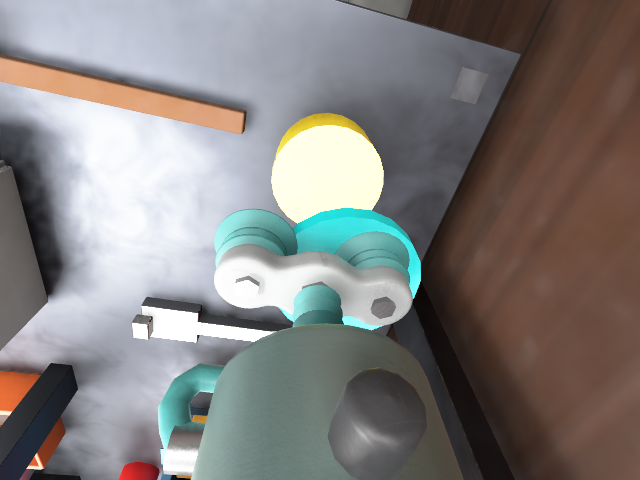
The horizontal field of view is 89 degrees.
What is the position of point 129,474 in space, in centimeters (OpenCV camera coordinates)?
(-36.2, 44.5, 61.8)

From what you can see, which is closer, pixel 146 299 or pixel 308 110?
pixel 308 110

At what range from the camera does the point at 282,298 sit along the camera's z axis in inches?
4.44

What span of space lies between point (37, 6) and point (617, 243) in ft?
1.572

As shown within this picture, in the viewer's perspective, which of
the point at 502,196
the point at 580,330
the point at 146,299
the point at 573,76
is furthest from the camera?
the point at 146,299

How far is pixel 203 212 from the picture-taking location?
0.356 meters

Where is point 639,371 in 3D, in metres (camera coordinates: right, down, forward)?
(0.207, 0.085, 0.211)

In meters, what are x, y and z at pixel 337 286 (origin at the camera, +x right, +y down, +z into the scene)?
(0.006, 0.016, 0.111)

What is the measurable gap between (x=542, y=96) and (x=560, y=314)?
8.73 inches

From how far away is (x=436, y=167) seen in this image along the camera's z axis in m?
0.339

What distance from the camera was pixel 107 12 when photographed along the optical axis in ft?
0.853

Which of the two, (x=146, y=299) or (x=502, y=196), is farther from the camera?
(x=146, y=299)

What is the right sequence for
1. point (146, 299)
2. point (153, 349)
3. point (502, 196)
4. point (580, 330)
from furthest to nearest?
point (153, 349) → point (146, 299) → point (502, 196) → point (580, 330)

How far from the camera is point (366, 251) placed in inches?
4.91

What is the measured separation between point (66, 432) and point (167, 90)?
632 millimetres

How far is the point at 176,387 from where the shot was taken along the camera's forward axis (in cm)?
7.2

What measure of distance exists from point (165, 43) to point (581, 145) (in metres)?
0.365

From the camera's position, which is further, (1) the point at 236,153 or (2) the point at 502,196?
(2) the point at 502,196

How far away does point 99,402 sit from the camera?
53.1cm

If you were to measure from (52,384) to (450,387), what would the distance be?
0.518 metres

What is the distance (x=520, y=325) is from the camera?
31.2 centimetres

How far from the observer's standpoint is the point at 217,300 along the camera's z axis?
0.424m

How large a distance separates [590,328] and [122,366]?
0.568 meters
